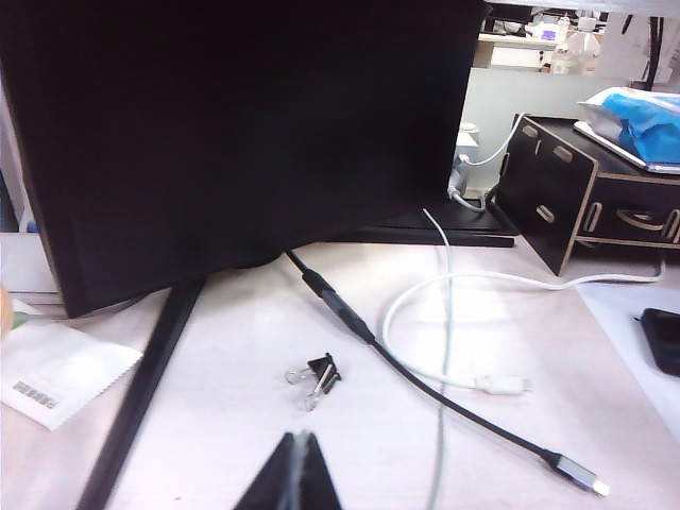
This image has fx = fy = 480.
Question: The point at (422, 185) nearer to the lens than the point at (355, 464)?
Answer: nope

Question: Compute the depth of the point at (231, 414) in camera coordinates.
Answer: about 304 millimetres

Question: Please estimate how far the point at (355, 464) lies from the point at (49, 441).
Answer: about 176 millimetres

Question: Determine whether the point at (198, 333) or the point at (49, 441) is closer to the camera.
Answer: the point at (49, 441)

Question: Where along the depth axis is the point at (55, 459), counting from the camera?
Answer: about 267 millimetres

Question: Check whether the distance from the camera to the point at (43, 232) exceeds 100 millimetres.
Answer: yep

